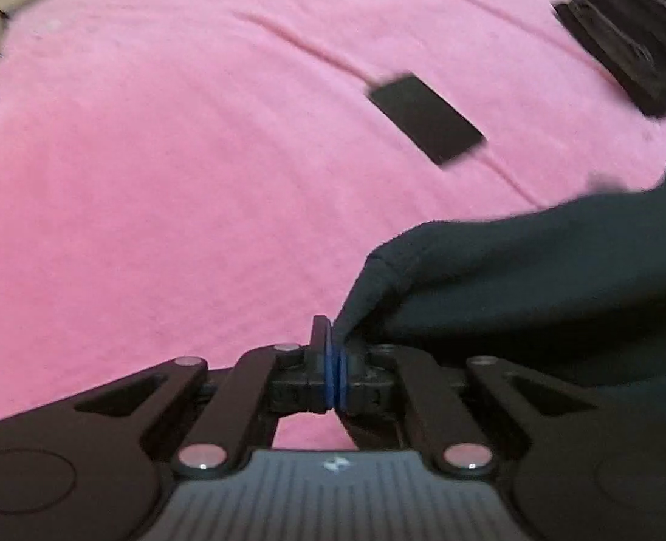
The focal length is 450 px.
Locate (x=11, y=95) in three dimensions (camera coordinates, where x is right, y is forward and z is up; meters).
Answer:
(-0.679, 0.712, 0.345)

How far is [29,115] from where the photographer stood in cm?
65.5

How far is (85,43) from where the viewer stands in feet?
2.49

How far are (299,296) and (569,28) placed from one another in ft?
2.04

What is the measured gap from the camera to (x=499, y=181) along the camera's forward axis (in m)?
0.46

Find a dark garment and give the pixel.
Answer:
(618, 280)

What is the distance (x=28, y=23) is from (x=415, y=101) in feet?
3.66

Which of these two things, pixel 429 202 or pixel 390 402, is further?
pixel 429 202

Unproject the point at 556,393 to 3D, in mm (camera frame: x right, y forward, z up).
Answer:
(45, 82, -26)

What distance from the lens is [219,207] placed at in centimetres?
49.1

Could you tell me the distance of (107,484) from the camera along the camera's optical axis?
54 mm

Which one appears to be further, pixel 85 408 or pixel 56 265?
pixel 56 265

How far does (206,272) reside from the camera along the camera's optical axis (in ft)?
1.48

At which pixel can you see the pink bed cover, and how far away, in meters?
(199, 146), 0.544 meters

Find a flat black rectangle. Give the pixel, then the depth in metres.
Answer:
(427,125), 0.511 metres

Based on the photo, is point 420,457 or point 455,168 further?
point 455,168

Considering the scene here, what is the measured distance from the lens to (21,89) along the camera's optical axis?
2.336ft

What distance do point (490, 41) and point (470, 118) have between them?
0.623 feet

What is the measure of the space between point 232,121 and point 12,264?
36.0 cm

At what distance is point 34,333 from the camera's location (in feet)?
1.44
